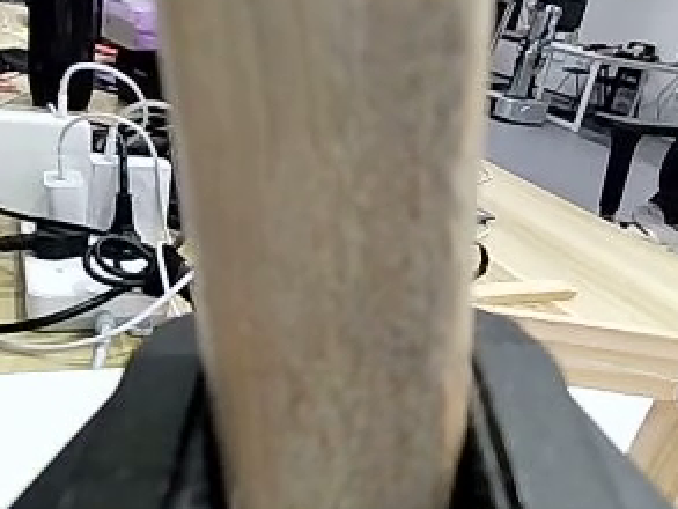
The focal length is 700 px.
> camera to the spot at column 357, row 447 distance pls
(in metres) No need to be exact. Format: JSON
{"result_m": 0.06}
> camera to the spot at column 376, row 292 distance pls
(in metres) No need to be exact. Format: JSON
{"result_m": 0.06}
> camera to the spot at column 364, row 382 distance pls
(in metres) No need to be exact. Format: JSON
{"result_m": 0.06}
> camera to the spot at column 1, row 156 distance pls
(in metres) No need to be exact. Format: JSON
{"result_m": 0.50}
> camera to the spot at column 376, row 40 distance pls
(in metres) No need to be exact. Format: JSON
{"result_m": 0.06}
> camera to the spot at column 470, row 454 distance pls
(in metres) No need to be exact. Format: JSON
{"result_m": 0.06}
